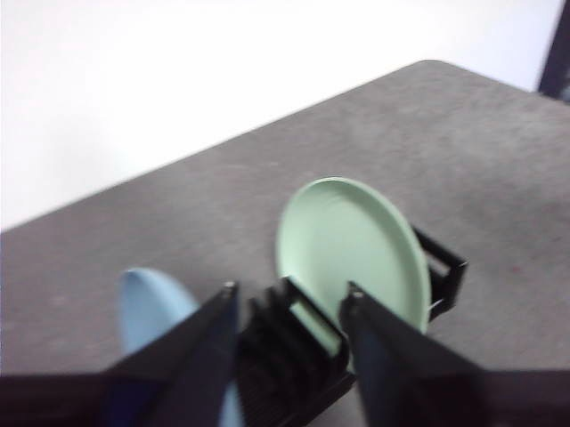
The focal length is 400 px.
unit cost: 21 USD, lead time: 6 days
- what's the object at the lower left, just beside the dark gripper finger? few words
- a light blue plate
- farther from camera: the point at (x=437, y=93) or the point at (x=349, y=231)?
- The point at (x=437, y=93).
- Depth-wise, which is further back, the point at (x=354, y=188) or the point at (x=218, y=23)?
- The point at (x=218, y=23).
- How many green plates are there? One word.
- One
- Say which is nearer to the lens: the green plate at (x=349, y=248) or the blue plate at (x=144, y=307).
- The blue plate.
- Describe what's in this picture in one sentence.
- A black rack on a grey surface holds a pale green plate and a light blue plate, with dark blurry gripper fingers at the bottom edge.
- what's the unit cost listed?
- The unit cost is 21 USD.
